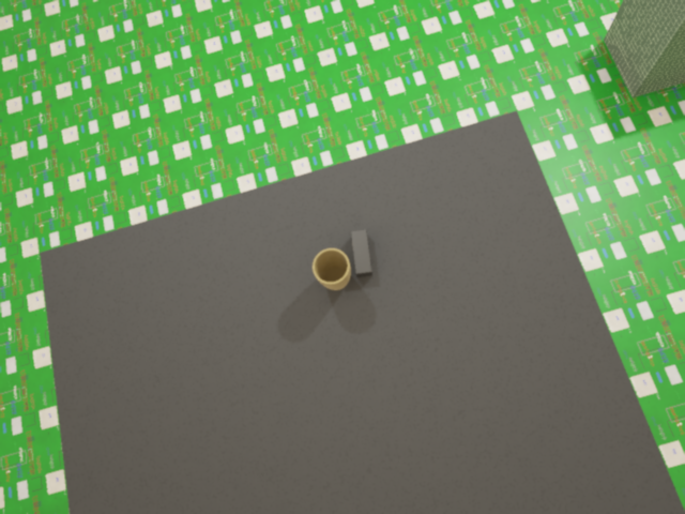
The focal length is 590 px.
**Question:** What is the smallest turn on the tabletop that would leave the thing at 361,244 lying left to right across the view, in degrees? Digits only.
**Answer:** 84

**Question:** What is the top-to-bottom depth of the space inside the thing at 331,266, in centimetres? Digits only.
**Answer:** 7.5

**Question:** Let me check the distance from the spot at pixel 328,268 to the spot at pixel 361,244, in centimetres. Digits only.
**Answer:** 7.1

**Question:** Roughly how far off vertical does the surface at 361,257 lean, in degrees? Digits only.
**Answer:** 90

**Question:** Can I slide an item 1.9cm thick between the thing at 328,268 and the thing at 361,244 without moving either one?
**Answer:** nope

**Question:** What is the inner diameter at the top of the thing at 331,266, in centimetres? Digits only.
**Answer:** 5.4

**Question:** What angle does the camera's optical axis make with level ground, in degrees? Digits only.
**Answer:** 72

